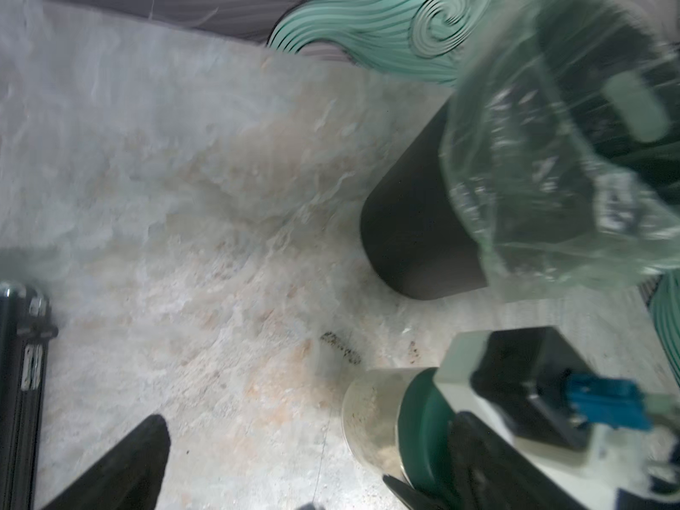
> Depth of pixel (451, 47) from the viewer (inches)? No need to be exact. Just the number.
21
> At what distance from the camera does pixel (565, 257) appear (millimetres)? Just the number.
215
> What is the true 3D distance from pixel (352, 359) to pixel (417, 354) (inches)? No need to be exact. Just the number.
4
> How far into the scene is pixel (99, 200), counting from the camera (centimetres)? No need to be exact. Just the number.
29
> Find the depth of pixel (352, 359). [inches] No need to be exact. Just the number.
14
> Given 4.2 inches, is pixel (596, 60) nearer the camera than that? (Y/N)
N
